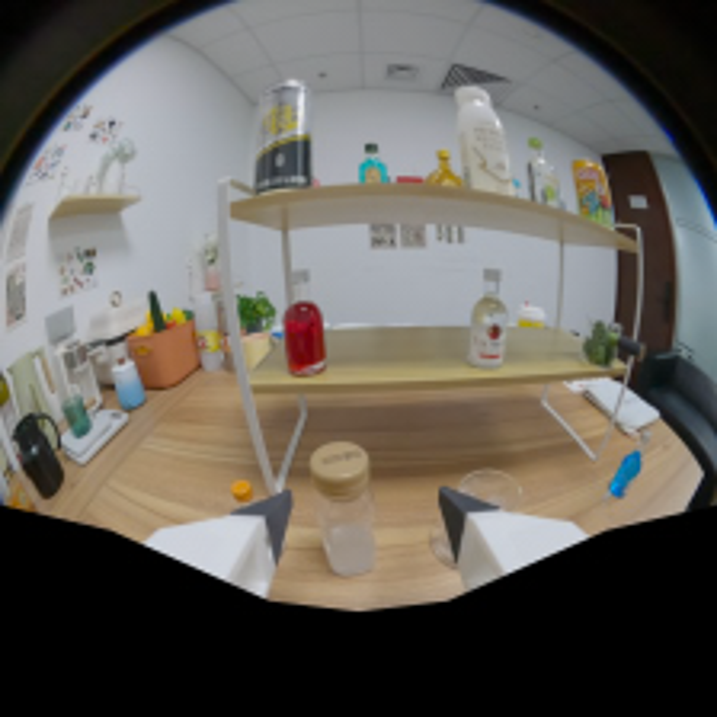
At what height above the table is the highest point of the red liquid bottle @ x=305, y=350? ~24.9 cm
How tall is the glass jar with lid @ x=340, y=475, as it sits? ~14.7 cm
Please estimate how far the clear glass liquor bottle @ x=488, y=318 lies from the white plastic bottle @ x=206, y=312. ~67.7 cm
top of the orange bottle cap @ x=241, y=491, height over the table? ~9.8 cm
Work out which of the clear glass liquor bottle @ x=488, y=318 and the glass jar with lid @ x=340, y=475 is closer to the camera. the glass jar with lid
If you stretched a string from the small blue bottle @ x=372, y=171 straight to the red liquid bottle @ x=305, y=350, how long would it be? ~23.6 cm
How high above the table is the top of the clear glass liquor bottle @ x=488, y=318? ~24.7 cm
